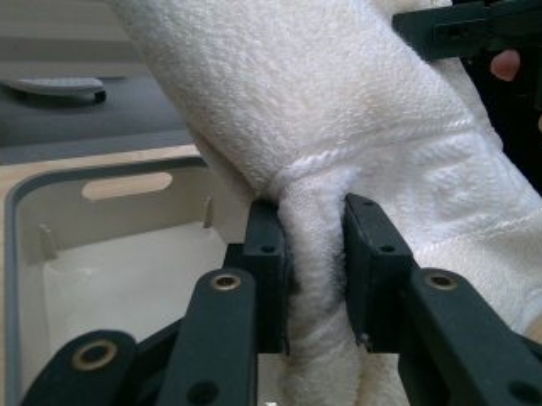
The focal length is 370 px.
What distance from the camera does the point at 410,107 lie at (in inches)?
4.84

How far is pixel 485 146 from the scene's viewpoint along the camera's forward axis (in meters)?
0.138

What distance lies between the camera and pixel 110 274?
350 millimetres

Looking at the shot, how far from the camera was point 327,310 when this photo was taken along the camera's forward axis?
9.1 centimetres

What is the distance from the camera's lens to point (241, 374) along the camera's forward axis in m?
0.050

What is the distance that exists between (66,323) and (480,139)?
1.061 ft

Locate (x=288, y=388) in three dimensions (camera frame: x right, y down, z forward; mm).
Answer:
(4, 46, 90)

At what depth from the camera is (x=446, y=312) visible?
0.204 ft

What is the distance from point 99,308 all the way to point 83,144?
1.374 metres

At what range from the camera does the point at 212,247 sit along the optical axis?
0.400m

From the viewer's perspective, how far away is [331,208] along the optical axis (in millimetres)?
96

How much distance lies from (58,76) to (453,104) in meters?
1.436

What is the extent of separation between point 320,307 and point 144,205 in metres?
0.324

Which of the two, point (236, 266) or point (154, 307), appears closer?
point (236, 266)

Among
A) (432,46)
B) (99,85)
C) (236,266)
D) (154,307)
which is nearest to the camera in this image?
(236,266)

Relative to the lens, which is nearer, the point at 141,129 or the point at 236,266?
the point at 236,266

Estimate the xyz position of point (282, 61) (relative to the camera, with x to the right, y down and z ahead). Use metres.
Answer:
(0.003, -0.039, 0.100)
